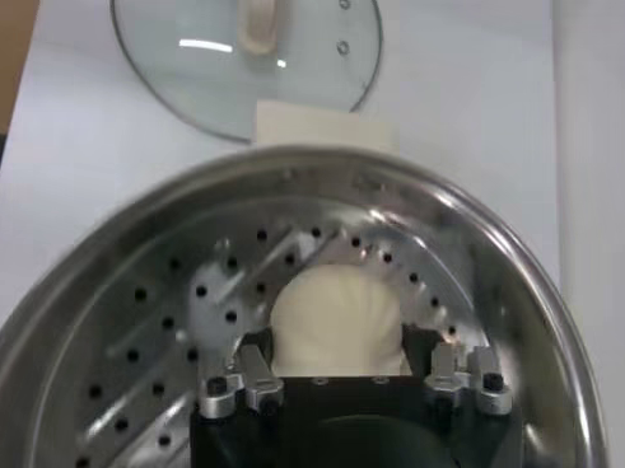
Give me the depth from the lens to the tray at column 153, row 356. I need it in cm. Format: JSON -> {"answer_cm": 23.4}
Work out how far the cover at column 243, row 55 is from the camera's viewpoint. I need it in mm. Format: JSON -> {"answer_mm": 440}
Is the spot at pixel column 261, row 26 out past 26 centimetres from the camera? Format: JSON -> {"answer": true}
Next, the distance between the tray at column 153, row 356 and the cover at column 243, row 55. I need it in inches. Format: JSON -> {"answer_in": 12.9}
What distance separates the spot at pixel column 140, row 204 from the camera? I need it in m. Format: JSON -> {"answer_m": 0.180}
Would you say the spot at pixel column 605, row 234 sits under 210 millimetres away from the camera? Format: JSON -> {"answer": false}
